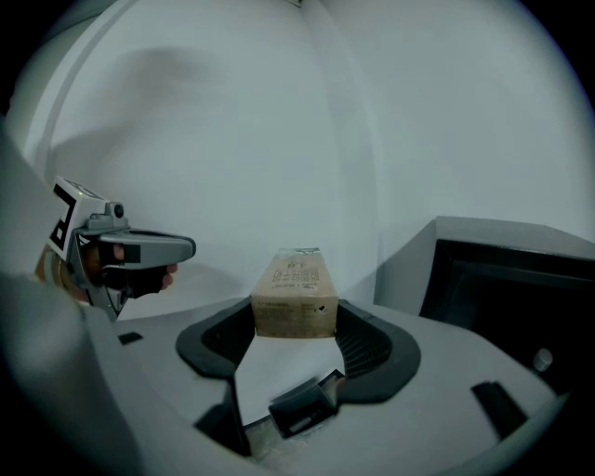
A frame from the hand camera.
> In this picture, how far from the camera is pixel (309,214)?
45.1 cm
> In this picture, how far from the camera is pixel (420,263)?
38.7 cm
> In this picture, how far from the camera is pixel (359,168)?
44.6 cm
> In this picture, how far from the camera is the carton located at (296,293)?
8.0 cm
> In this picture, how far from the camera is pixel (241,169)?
31.1 cm
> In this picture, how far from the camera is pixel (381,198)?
43.0 cm
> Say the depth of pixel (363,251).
49.4 cm
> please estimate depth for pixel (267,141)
33.9 cm
